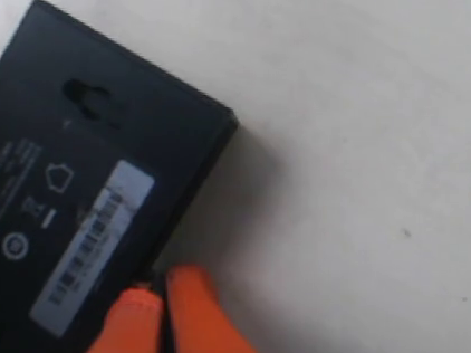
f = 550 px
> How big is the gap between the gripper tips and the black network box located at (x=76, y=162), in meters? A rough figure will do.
approx. 0.04 m
